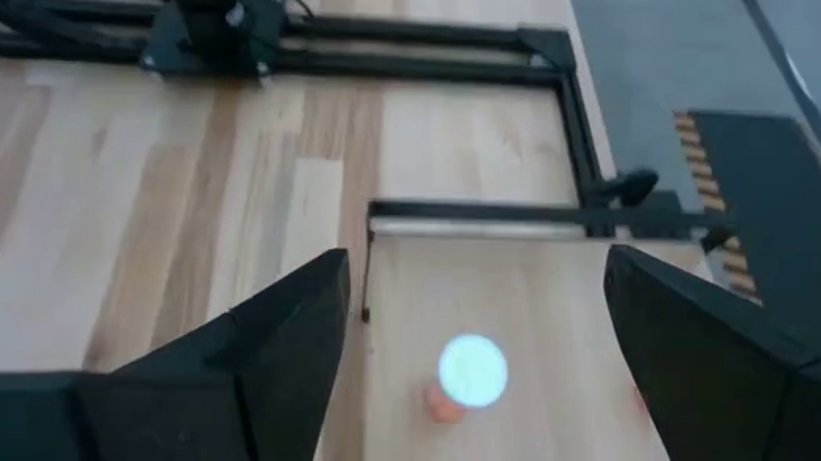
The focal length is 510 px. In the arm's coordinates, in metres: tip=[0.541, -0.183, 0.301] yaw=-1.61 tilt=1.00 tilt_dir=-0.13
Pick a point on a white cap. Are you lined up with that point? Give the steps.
White cap: at (472, 358)
Spot straight below the gripper: (408, 417)
Offset right in the picture: about 0.019 m
Offset up in the picture: about 0.010 m
Picture right, in the arm's axes = (cos(yaw), sin(yaw)) = (cos(-1.61), sin(-1.61)) = (-0.039, -0.999)
Picture up, in the arm's axes = (-sin(yaw), cos(yaw)) = (0.999, -0.039)
Move = offset right * picture right + offset up * picture up = 0.019 * (-0.039, -0.999) + 0.010 * (0.999, -0.039) = (0.009, -0.019) m
New position = tip + move = (0.541, -0.183) + (0.009, -0.019) = (0.550, -0.202) m
Distance to move = sqrt(0.009^2 + (-0.019)^2) = 0.021 m
Lined up (within 0.02 m)? 0.021 >= 0.02, so no
